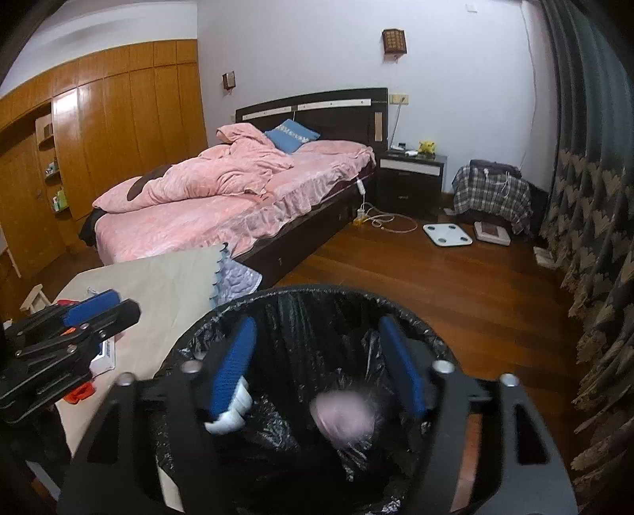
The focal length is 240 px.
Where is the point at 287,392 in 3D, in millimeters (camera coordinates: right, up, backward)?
(-49, -214, -348)

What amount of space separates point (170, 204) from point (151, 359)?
3.442ft

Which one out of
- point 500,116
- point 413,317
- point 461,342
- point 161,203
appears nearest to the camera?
point 413,317

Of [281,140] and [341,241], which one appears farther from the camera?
[281,140]

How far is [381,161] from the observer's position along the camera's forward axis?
1.676 meters

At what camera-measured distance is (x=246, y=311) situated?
340mm

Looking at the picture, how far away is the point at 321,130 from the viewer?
210.8 cm

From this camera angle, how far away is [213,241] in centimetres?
86.6

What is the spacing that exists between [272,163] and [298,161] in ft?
1.075

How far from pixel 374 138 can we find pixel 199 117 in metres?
2.750

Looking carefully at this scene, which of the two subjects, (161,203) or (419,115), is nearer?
(161,203)

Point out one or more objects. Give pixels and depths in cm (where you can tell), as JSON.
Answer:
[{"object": "white tissue", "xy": [234, 412]}, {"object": "black bag", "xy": [317, 291], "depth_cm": 35.6}, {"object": "pink bed", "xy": [222, 206], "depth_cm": 96.1}, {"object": "nightstand", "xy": [410, 178], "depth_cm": 160.5}, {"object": "pink balled cloth", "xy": [342, 412], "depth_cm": 30.3}, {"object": "white scale", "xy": [447, 234], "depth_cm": 148.4}]

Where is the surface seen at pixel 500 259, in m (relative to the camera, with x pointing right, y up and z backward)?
(1.142, 0.002, -1.211)

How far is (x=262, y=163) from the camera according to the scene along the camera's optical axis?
4.090 ft

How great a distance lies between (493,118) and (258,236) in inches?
75.72

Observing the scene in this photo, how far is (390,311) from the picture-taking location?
12.24 inches

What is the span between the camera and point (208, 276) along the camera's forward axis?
0.452 metres

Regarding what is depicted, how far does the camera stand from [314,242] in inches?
55.48
